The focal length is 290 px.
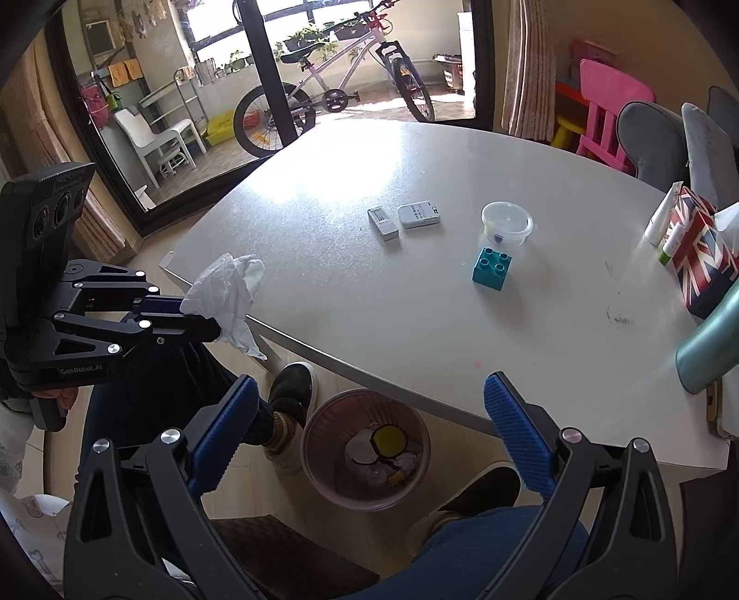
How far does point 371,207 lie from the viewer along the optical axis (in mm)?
364

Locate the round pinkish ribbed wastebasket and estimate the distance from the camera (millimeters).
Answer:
[366, 450], 567 millimeters

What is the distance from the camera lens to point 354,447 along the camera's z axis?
22.84 inches

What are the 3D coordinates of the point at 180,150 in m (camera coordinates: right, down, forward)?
(-1.768, -1.391, 1.947)

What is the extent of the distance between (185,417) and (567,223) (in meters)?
0.524

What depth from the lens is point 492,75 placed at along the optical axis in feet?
3.461

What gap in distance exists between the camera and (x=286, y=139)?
1.225 metres

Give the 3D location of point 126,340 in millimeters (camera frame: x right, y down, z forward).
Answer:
(-129, 22, 109)

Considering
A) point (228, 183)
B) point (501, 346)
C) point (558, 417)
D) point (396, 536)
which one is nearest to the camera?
point (558, 417)

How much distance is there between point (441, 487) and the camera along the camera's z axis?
0.514 metres

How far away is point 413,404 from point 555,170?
0.441 metres

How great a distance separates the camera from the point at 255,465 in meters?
0.592

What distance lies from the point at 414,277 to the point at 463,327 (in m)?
0.073

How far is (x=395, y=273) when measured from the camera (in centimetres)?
28.9

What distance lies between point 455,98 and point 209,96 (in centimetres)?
239.9

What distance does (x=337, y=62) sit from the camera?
3.881 ft

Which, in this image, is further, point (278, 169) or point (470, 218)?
point (278, 169)

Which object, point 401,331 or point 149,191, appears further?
point 149,191
